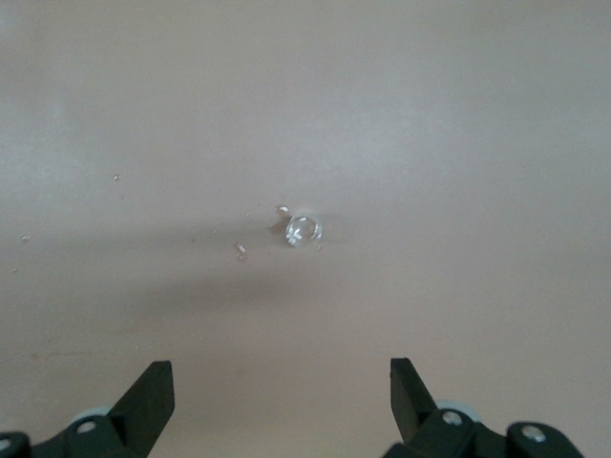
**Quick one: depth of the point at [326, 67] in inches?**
Around 22.2 inches.

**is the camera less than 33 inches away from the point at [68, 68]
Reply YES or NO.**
YES.

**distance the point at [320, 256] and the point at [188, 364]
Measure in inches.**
Around 11.4 inches.

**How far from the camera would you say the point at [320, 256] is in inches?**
Around 23.8 inches.

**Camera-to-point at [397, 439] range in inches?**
Around 25.7 inches.

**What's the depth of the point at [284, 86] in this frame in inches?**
Around 22.3 inches.

